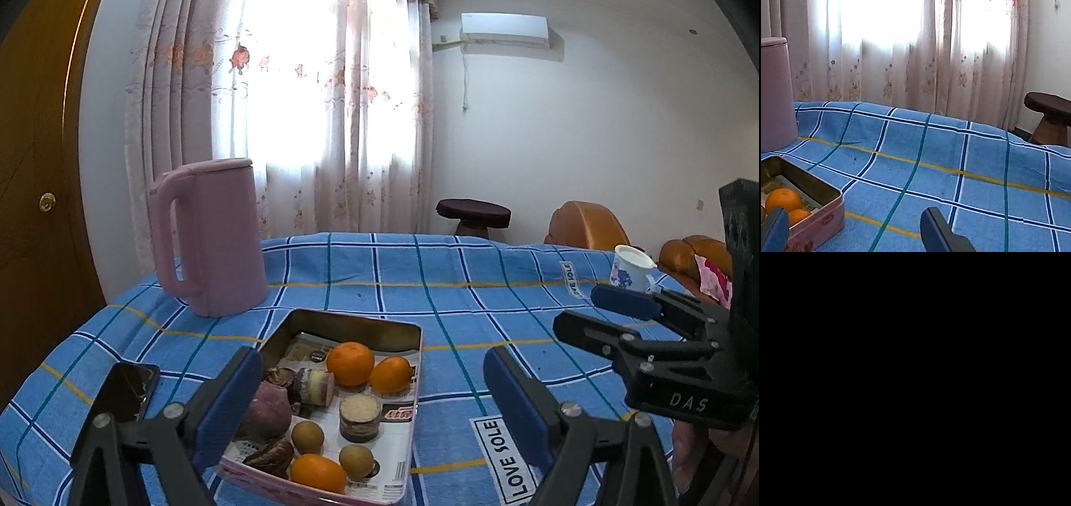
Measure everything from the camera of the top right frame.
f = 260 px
**Question:** I'm trying to tell which is farther from the camera, the surface at (843, 162) or the surface at (1000, 122). Return JSON.
**Answer:** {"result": "surface at (1000, 122)"}

**Question:** From this vantage point, how far off is the surface at (938, 122)? In cm, please. Return JSON.
**Answer:** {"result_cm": 47.6}

**Question:** camera to the surface at (843, 105) distance pls
In cm, please. Return JSON.
**Answer:** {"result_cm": 53.4}

**Question:** I need the depth offset of the surface at (848, 125) relative to the surface at (984, 236), please. In cm, please. Return JSON.
**Answer:** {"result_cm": 20.2}

